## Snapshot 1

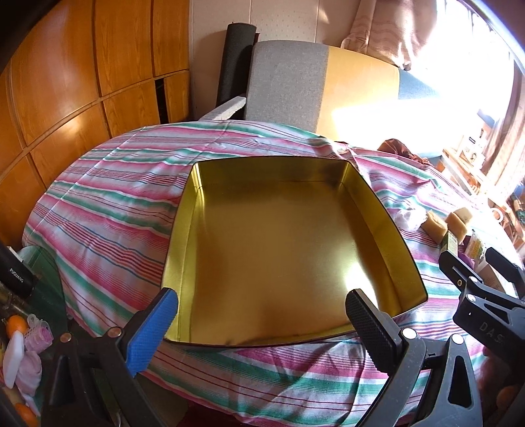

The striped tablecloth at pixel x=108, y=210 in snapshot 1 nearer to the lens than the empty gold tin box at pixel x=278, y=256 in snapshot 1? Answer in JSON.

{"answer": false}

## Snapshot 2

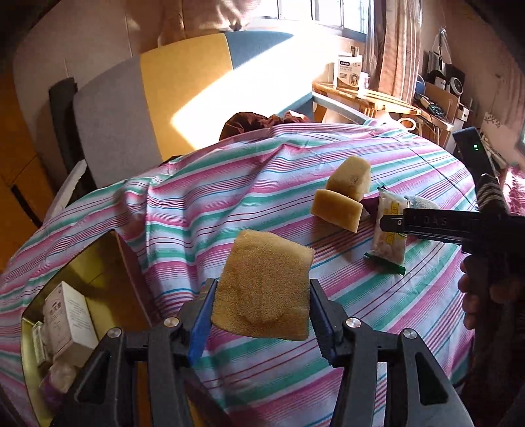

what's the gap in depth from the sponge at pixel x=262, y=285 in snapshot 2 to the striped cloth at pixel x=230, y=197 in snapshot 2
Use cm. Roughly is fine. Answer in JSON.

{"answer_cm": 20}

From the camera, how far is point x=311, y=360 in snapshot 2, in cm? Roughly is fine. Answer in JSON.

{"answer_cm": 15}

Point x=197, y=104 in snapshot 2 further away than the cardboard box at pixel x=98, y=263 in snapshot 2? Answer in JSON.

{"answer": true}

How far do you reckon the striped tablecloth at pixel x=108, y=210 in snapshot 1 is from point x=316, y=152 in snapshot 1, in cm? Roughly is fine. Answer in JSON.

{"answer_cm": 47}

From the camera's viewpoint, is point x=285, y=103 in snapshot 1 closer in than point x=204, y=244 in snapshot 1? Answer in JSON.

{"answer": false}

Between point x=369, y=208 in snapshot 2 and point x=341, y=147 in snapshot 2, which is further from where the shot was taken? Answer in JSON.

{"answer": "point x=341, y=147 in snapshot 2"}

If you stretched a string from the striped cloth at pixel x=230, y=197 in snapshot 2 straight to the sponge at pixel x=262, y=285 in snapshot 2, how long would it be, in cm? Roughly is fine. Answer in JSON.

{"answer_cm": 22}

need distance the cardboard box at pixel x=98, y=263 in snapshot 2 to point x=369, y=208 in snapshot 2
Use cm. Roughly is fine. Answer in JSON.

{"answer_cm": 40}

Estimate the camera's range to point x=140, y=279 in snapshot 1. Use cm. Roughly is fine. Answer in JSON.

{"answer_cm": 22}

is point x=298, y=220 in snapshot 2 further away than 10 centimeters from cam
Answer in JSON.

{"answer": true}

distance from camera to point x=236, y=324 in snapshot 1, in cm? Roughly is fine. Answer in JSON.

{"answer_cm": 20}

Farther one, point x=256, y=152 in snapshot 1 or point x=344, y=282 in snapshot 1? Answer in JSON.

{"answer": "point x=256, y=152 in snapshot 1"}

